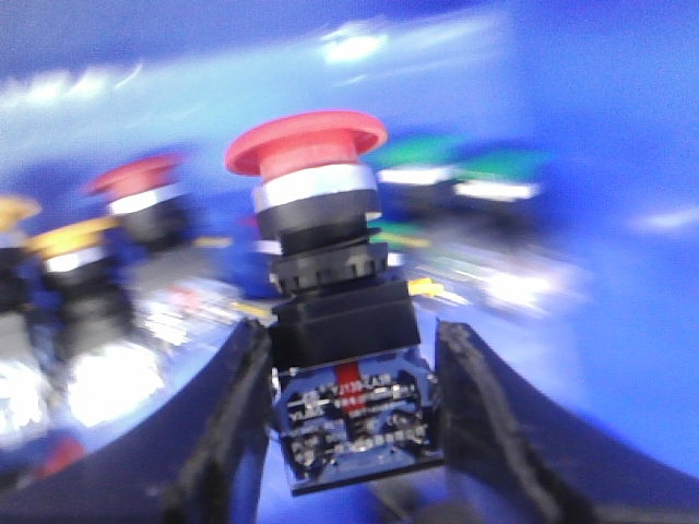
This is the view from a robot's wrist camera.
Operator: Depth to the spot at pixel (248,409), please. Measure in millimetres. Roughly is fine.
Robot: The spot at pixel (248,409) is at a depth of 92 millimetres.
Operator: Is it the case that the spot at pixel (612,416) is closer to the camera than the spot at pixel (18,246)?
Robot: No.
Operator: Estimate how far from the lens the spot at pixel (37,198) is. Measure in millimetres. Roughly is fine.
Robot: The camera sees the spot at pixel (37,198) at a depth of 238 millimetres.
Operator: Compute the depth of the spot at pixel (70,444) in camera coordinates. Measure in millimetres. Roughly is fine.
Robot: Measured from the camera, the spot at pixel (70,444) is 236 millimetres away.
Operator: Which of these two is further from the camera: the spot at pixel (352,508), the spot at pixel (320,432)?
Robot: Of the spot at pixel (352,508) and the spot at pixel (320,432), the camera is farther from the spot at pixel (352,508).
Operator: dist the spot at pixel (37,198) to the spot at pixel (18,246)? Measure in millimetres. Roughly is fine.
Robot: The 3D distance between the spot at pixel (37,198) and the spot at pixel (18,246) comes to 38 millimetres.
